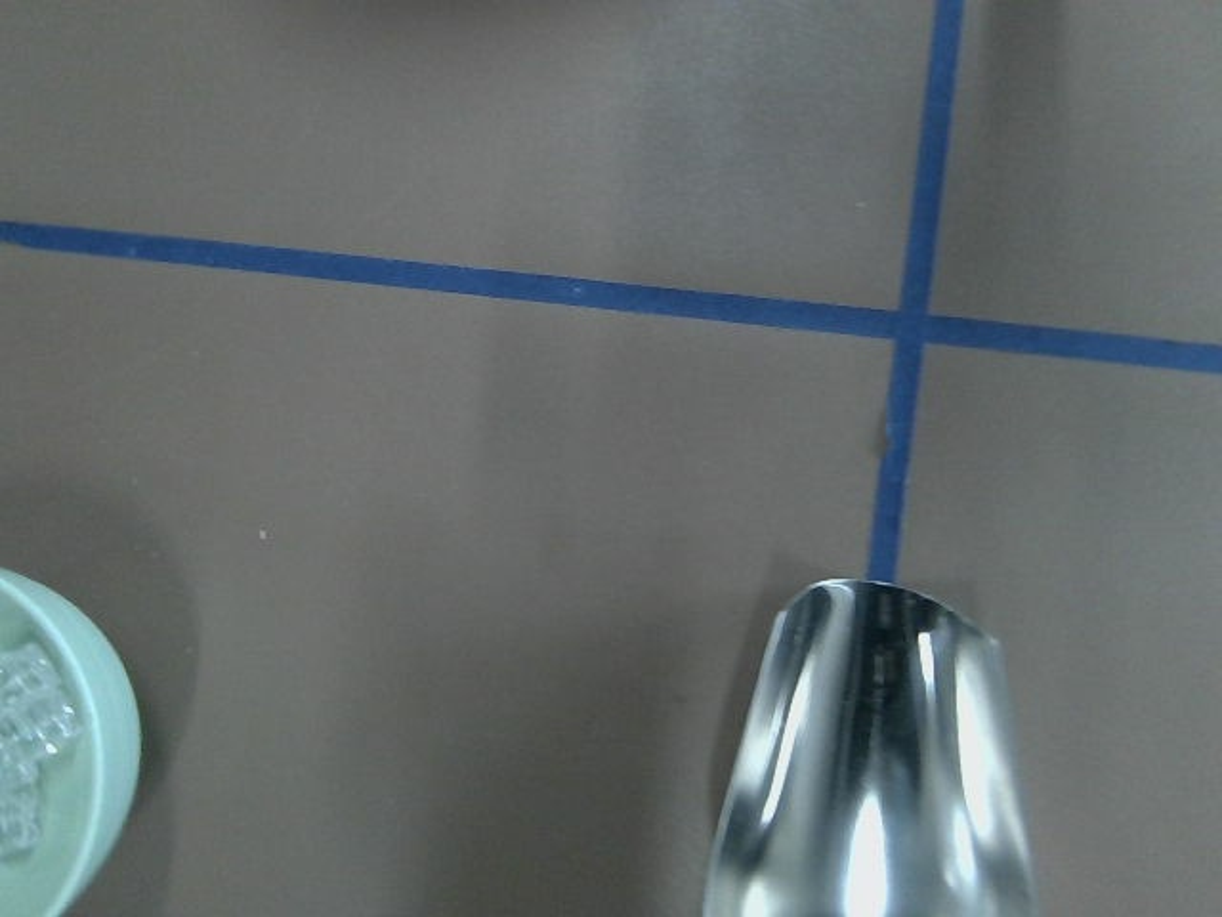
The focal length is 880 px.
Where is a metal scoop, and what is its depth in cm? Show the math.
Pixel: (871, 801)
Edge pixels: (739, 748), (1011, 748)
Span in the image = 1011 - 739 = 272 px
Physical span ≈ 8.7 cm
Distance = focal length · physical span / span in the image = 880 · 8.7 / 272 = 28.1 cm
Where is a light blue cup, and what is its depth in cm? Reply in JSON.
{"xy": [73, 782], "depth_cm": 31.8}
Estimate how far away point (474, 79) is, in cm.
32.9
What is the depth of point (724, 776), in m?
0.30
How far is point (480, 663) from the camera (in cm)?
31.3
